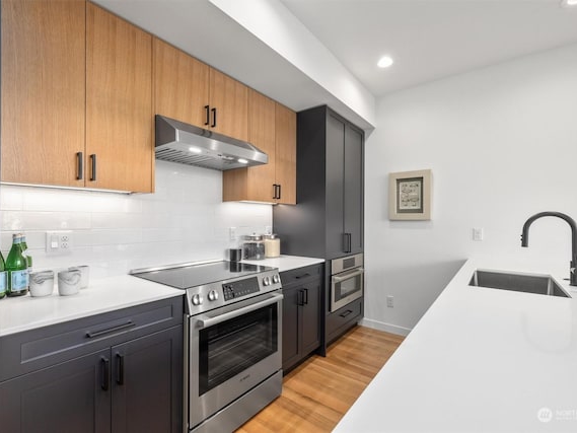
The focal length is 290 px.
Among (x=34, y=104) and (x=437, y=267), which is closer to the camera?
(x=34, y=104)

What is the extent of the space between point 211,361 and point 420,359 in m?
1.27

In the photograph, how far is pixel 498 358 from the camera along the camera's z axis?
74 centimetres

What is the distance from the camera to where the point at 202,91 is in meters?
2.00

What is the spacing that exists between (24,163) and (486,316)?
78.6 inches

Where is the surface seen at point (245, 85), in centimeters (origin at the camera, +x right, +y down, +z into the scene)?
(-35, -107, 236)

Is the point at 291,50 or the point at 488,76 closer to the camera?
the point at 291,50

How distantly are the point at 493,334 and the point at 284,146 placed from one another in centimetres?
226

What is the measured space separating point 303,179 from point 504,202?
1.83 meters

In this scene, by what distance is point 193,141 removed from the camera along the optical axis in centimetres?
172

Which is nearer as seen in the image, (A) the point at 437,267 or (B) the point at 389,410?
(B) the point at 389,410

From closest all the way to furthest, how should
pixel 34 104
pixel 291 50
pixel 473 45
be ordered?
pixel 34 104
pixel 291 50
pixel 473 45

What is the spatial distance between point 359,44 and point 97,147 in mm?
2041

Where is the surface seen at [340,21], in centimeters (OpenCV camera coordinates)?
(37, -140, 207)

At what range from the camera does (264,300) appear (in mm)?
1929

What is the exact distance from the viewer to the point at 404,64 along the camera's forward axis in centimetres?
264

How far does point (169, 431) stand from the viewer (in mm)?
1482

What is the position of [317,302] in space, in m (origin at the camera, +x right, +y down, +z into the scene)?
(0.27, 0.80, 2.67)

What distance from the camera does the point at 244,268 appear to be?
2171mm

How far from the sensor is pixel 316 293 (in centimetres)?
265

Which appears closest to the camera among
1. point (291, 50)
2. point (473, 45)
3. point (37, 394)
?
point (37, 394)

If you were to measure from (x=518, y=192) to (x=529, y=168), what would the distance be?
21cm

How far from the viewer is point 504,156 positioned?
261 centimetres
